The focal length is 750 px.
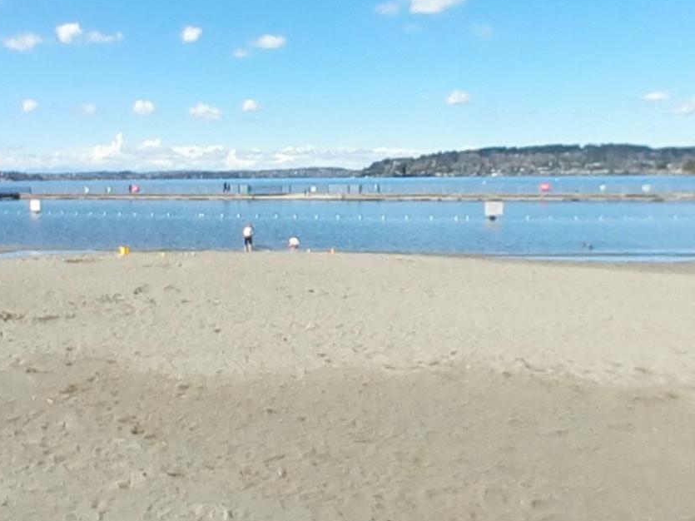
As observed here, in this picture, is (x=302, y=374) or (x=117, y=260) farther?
(x=117, y=260)

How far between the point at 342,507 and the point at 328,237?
35.8 m

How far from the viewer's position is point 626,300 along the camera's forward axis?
47.0 feet

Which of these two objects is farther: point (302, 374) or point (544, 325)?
point (544, 325)

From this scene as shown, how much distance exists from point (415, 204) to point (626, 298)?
61.9 m

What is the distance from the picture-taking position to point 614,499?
16.1ft

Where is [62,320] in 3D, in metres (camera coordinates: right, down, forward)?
(-4.68, 1.01, 12.59)

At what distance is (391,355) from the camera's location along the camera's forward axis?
378 inches

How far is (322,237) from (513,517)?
36292mm

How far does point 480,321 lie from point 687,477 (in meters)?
6.84

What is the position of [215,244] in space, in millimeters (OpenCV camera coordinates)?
(-6388, -723, 37209)

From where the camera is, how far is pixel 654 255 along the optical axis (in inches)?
1133

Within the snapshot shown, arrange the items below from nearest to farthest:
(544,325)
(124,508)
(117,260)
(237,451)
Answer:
1. (124,508)
2. (237,451)
3. (544,325)
4. (117,260)

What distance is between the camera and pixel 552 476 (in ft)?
17.6

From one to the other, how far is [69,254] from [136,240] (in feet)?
39.8

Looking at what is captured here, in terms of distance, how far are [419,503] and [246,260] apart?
726 inches

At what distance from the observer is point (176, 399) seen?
7.68 m

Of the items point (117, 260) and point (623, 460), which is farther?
point (117, 260)

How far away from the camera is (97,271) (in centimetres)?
2029

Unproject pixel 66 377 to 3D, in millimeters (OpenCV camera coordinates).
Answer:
(-3160, 1330, 8576)

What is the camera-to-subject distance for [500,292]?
51.0ft

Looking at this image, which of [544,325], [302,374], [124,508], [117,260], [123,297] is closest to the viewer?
[124,508]

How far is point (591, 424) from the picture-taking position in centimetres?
662
